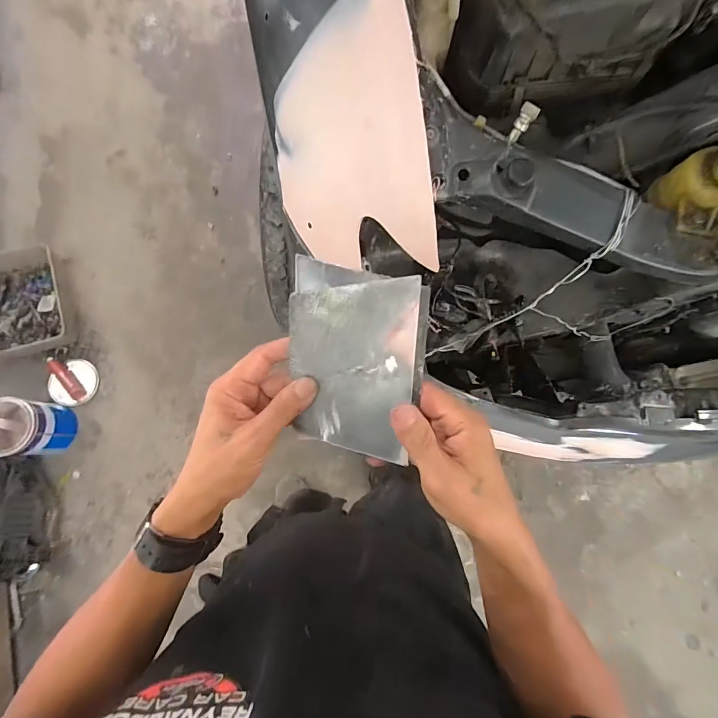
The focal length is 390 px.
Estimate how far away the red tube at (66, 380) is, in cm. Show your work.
Opposite edges: (48, 358), (84, 399)
Actual size: about 20.1 cm
Apparent size = sqrt((84 - 48)^2 + (399 - 358)^2) = 55 px
Depth = focal length * actual size / apparent size = 390 * 20.1 / 55 = 142.5 cm
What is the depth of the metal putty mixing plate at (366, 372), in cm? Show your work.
Opposite edges: (362, 270), (362, 454)
Actual size: about 14.2 cm
Apparent size = 454 - 270 = 184 px
Depth = focal length * actual size / apparent size = 390 * 14.2 / 184 = 30.1 cm
